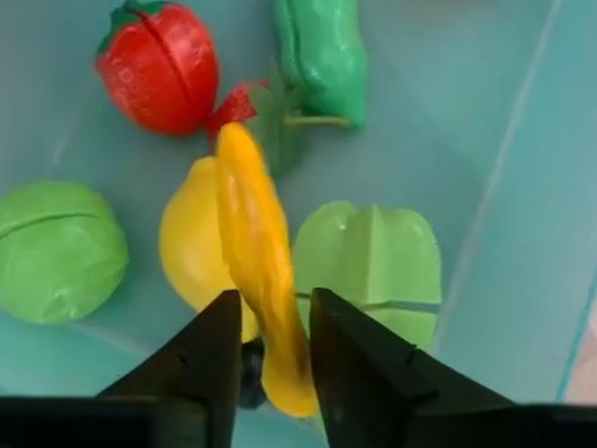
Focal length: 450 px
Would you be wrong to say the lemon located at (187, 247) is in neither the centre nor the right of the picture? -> No.
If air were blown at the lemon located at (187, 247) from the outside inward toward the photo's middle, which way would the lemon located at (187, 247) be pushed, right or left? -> Right.
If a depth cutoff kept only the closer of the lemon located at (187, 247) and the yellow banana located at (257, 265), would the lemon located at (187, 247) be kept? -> No.
